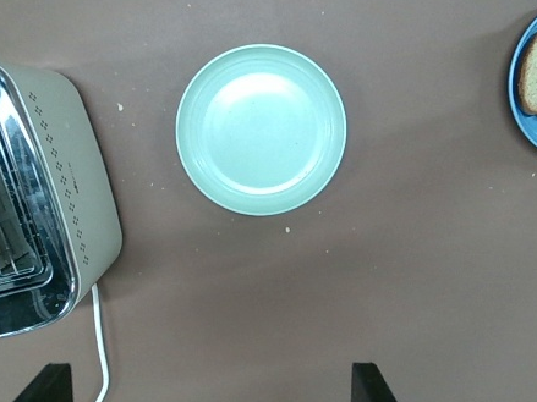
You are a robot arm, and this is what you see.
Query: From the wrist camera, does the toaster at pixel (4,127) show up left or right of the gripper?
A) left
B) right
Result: A
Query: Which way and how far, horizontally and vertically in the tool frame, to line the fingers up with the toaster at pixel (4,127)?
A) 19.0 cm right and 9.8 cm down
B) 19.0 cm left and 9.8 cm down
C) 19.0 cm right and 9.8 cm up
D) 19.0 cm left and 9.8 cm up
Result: D
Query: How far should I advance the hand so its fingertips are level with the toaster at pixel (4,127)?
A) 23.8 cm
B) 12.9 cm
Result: A
